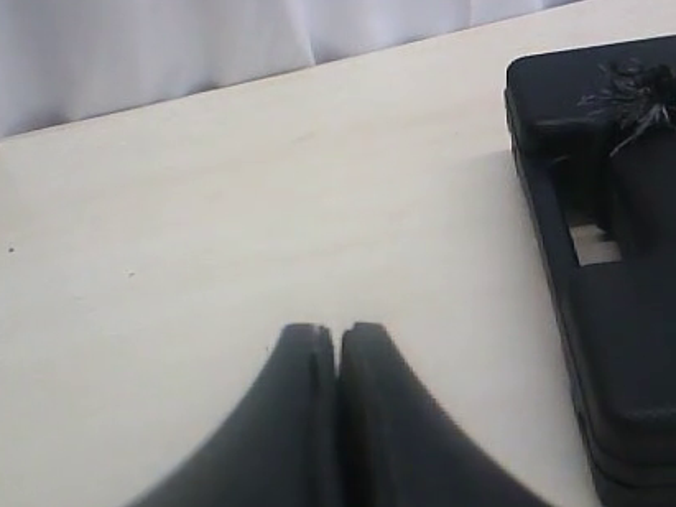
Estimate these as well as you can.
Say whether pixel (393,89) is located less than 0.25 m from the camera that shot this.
No
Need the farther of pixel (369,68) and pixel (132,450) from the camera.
My answer is pixel (369,68).
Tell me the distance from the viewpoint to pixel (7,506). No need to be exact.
0.36 m from the camera.
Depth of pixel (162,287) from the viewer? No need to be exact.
Roughly 0.46 m.
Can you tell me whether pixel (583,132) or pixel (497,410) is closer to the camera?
Pixel (497,410) is closer.
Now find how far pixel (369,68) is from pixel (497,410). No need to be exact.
That's roughly 0.36 m.
